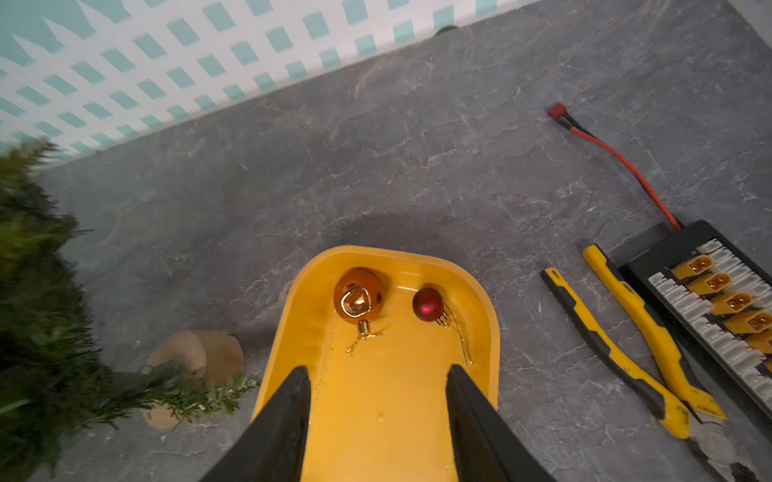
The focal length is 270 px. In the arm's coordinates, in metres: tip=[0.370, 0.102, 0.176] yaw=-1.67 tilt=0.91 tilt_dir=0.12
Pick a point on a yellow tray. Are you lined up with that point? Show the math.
Yellow tray: pixel (379, 429)
Spot straight below the gripper: (429, 374)
Offset right in the image: about -0.045 m
Offset up in the image: about -0.040 m
Image right, in the arm's axes = (cos(yaw), sin(yaw)) = (cos(-1.67), sin(-1.67)) = (-0.099, -0.995)
Image up, in the arm's axes = (-sin(yaw), cos(yaw)) = (0.995, -0.099)
Move = offset right * image right + offset up * image up = -0.045 * (-0.099, -0.995) + (-0.040) * (0.995, -0.099) = (-0.035, 0.049) m
Target = tip + move = (0.370, 0.102) + (-0.035, 0.049) = (0.335, 0.151) m
Distance to move = sqrt((-0.035)^2 + 0.049^2) = 0.060 m
Lined up (within 0.02 m)? 0.060 >= 0.02, so no
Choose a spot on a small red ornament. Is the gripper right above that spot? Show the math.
Small red ornament: pixel (427, 300)
Spot straight below the gripper: (429, 374)
Offset right in the image: about 0.005 m
Offset up in the image: about 0.055 m
Image right, in the arm's axes = (cos(yaw), sin(yaw)) = (cos(-1.67), sin(-1.67)) = (-0.099, -0.995)
Image up, in the arm's axes = (-sin(yaw), cos(yaw)) = (0.995, -0.099)
Move = offset right * image right + offset up * image up = 0.005 * (-0.099, -0.995) + 0.055 * (0.995, -0.099) = (0.054, -0.010) m
Target = tip + move = (0.370, 0.102) + (0.054, -0.010) = (0.424, 0.092) m
Distance to move = sqrt(0.054^2 + (-0.010)^2) = 0.055 m
Lined up (within 0.02 m)? 0.055 >= 0.02, so no
